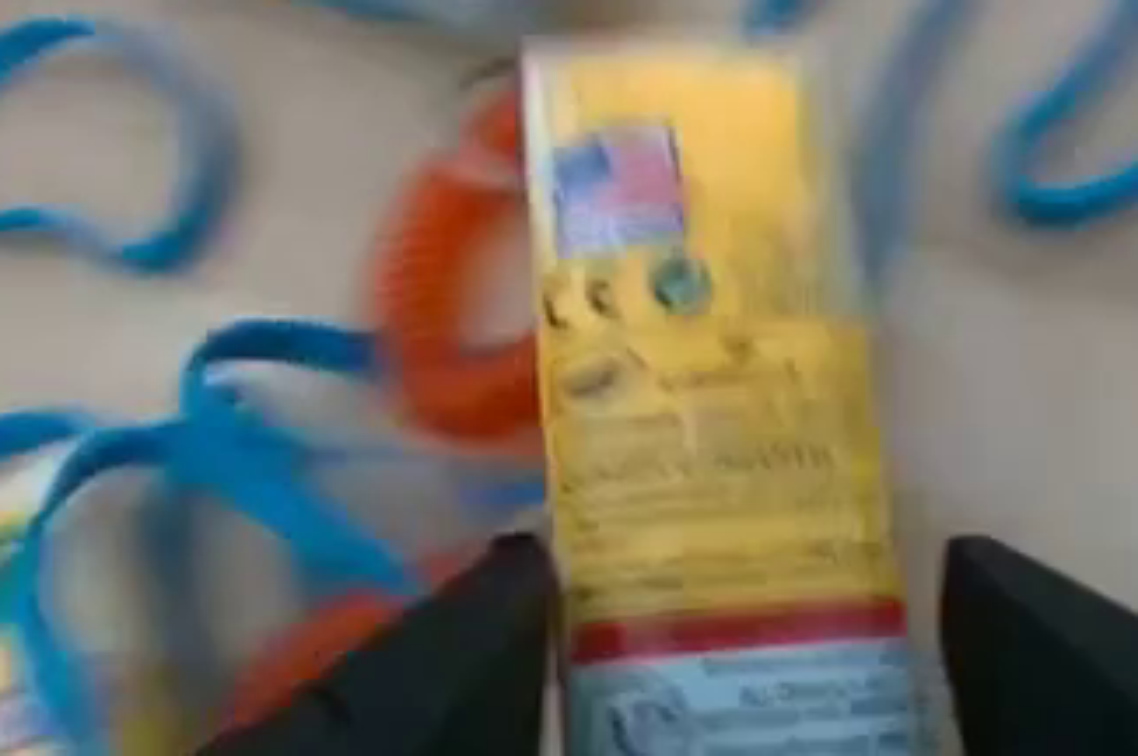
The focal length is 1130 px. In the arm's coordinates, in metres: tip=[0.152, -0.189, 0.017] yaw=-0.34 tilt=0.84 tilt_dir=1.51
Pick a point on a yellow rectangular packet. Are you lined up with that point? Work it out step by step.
Yellow rectangular packet: at (716, 509)
Spot straight below the gripper: (741, 582)
Gap right in the image ≈ 0.000 m
Gap up in the image ≈ 0.003 m
Image right, in the arm's axes = (cos(yaw), sin(yaw)) = (cos(-0.34), sin(-0.34)) = (0.943, -0.333)
Image up, in the arm's axes = (-sin(yaw), cos(yaw)) = (0.333, 0.943)
Move = gap right × image right + gap up × image up = 0.000 × (0.943, -0.333) + 0.003 × (0.333, 0.943) = (0.001, 0.003) m
Target = tip + move = (0.152, -0.189) + (0.001, 0.003) = (0.153, -0.186) m
Length of the move = √(0.001² + 0.003²) = 0.003 m
Lined up (within 0.02 m)? 0.003 < 0.02, so yes
